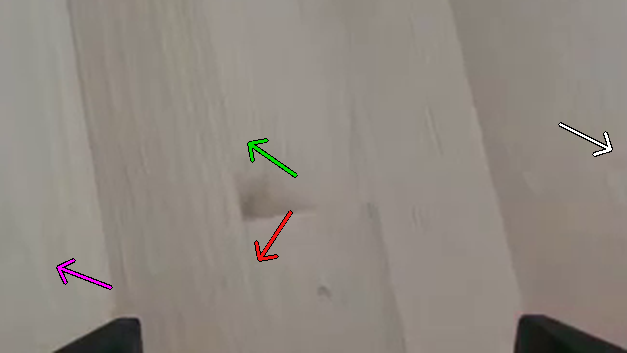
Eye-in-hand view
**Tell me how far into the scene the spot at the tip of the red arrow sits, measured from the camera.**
21.1 centimetres

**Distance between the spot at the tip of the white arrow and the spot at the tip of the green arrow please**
14.1 centimetres

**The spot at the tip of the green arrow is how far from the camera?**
22.0 centimetres

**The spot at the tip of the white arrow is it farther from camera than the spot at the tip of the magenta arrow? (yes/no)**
Yes

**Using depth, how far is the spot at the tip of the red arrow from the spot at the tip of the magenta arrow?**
6.5 centimetres

